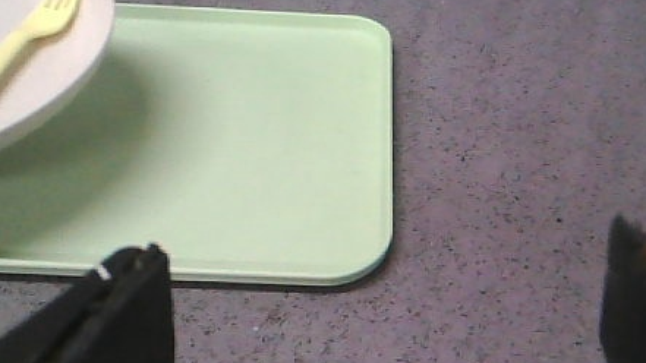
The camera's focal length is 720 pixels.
Seen from the wrist camera, the fork is offset from the fingertips by 20.0 cm to the left.
